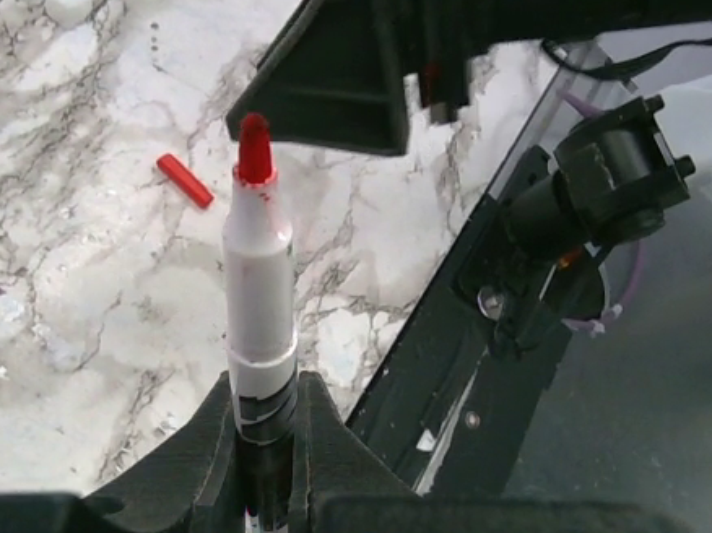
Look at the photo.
The camera sees point (221, 340) at a depth of 38.5 cm.
Looking at point (707, 272) and point (210, 65), the camera sits closer to point (210, 65).
Seen from the camera, of point (534, 384) and point (39, 21) the further one is point (534, 384).
Looking at point (465, 429) and point (249, 163), what sits nearer the lens is point (249, 163).
Measured in 3D, the distance from point (39, 21) to point (249, 163) is 41.0 cm.
